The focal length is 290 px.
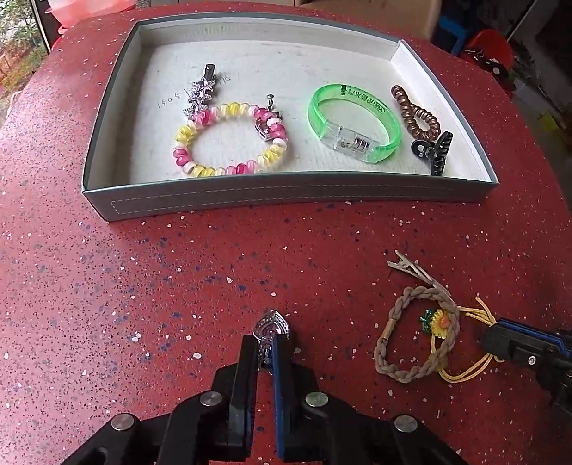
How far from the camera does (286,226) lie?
0.559ft

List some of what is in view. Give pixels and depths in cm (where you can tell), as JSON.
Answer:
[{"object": "green bangle", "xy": [355, 121]}, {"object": "pink-yellow bead bracelet", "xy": [230, 145]}, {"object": "star clip", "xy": [202, 90], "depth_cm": 19.0}, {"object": "grey tray", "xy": [286, 196], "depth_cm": 16.6}, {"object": "brown coil tie", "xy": [412, 110]}, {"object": "silver heart-shaped clip", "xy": [271, 327]}]

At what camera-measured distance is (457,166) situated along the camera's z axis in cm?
23.2

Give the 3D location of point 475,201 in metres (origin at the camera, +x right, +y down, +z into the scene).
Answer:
(0.173, -0.034, 0.220)

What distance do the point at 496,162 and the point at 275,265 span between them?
0.994 feet

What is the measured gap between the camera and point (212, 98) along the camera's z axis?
200mm

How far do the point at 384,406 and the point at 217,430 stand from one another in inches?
4.54

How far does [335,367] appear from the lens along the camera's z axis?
14.2cm

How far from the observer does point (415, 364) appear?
0.151 m

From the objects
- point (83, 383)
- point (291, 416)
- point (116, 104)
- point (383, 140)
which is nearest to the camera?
point (291, 416)

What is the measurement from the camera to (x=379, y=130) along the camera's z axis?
22.2cm

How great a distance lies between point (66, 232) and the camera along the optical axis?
140 millimetres

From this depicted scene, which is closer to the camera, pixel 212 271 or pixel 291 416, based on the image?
pixel 291 416

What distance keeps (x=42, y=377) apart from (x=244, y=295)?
0.133m

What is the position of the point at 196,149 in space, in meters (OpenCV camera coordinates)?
(-0.057, -0.056, 0.176)

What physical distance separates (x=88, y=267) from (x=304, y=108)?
19.0cm

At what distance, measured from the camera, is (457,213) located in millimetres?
211

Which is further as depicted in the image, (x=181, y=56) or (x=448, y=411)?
(x=181, y=56)
